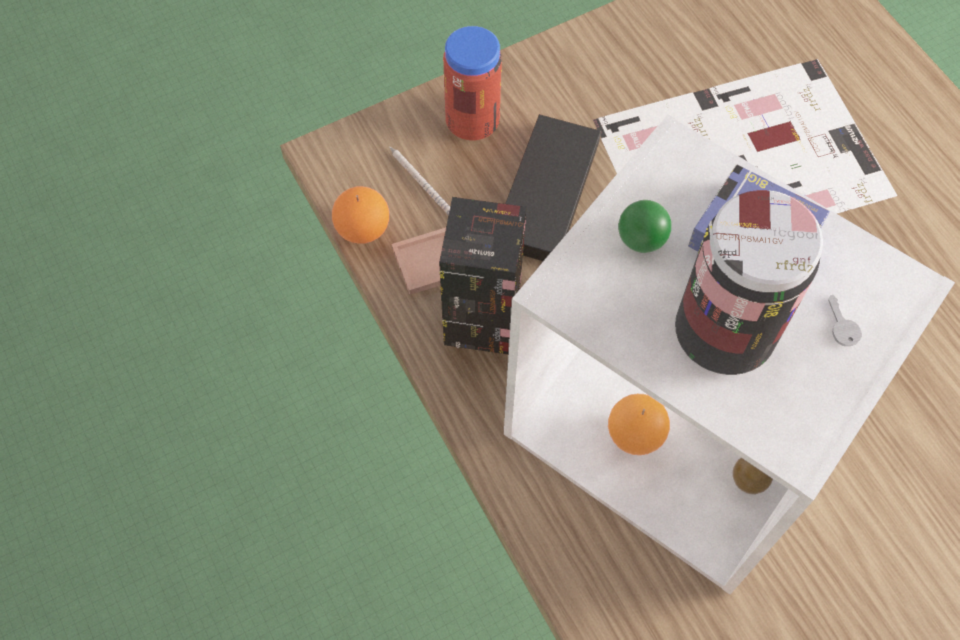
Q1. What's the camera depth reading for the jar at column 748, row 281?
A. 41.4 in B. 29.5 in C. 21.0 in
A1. B

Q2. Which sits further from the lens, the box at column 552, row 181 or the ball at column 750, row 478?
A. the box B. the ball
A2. A

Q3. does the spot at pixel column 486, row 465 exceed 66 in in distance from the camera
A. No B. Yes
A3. A

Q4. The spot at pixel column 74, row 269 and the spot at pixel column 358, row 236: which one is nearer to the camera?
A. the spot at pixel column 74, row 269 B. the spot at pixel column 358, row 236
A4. B

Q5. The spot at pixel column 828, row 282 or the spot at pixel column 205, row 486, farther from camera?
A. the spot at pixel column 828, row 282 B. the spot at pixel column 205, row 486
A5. B

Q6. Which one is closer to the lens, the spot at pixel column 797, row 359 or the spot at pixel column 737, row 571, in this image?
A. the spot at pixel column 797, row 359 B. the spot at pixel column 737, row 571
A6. A

